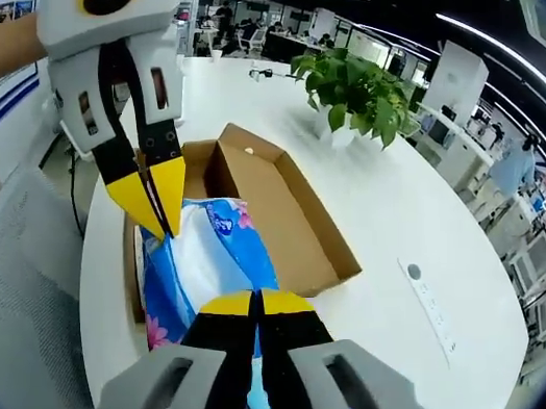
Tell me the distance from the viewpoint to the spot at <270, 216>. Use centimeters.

31.0

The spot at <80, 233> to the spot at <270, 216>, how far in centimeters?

35.0

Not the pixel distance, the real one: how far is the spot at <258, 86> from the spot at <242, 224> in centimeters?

92.1

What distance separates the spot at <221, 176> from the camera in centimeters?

35.9

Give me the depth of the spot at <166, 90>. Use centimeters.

10.0

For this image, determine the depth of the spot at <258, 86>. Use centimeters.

90.5

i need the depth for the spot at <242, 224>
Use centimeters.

17.0

